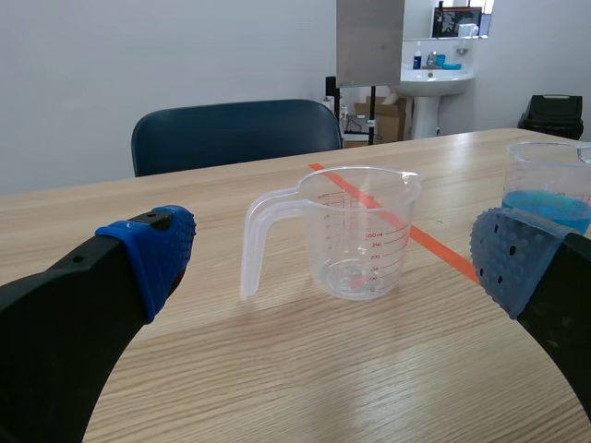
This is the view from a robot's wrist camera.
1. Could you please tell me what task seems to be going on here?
Picking up a measuring cup
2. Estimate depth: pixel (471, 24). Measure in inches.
about 75.0 inches
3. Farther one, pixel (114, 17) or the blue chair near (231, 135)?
pixel (114, 17)
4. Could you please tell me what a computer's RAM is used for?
RAM temporarily holds the data and programs that the computer is currently using.
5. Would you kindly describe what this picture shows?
A gripper with blue textured fingertips reaches over a wooden table holding a clear empty measuring cup and another container of blue liquid, with a dark chair and a sink behind.
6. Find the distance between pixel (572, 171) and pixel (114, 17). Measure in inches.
about 52.0 inches
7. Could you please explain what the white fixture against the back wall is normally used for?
It is a sink, normally used for washing hands.
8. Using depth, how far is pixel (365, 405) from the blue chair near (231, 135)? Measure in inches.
about 22.9 inches
